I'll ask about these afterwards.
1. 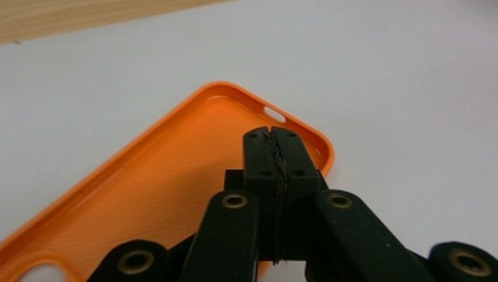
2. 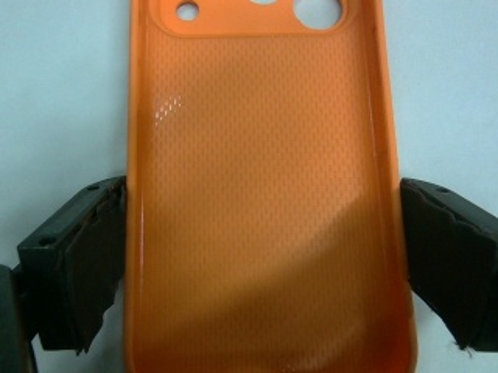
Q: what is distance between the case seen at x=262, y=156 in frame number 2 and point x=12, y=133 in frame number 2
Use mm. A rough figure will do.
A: It's about 78 mm.
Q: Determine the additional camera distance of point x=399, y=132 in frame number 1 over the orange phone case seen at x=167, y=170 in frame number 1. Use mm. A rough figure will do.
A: Roughly 30 mm.
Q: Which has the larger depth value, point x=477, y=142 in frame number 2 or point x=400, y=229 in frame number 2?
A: Point x=477, y=142 in frame number 2 sits farther back.
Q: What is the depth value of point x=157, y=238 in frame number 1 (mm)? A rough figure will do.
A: Roughly 114 mm.
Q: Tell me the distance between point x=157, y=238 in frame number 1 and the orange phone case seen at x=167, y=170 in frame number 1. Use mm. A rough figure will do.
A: I'd say 30 mm.
